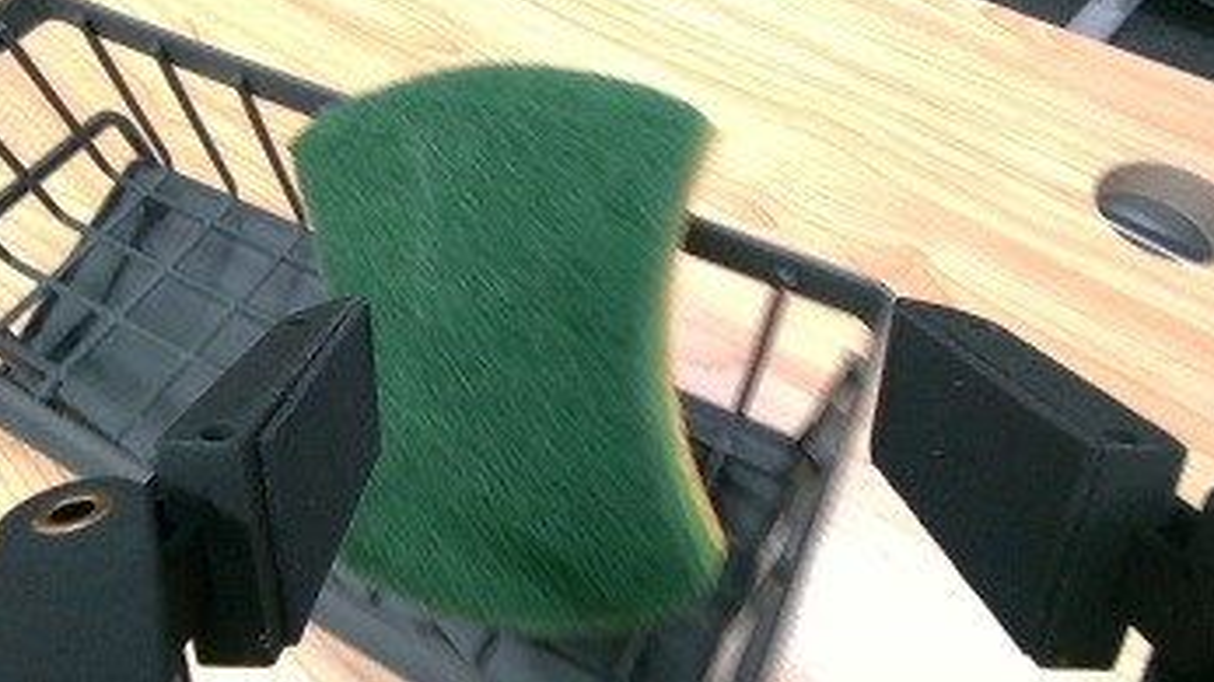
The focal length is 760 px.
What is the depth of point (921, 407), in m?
0.09
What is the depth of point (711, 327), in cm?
25.5
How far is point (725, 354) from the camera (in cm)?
24.9
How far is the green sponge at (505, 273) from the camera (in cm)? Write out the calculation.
Real span ≈ 9.7 cm
Opposite edges: (499, 67), (518, 629)
Span in pixels = √((518 − 499)² + (629 − 67)²) = 562 px
Distance from the camera = focal length × real span ÷ span in pixels = 760 × 9.7 ÷ 562 = 13.1 cm
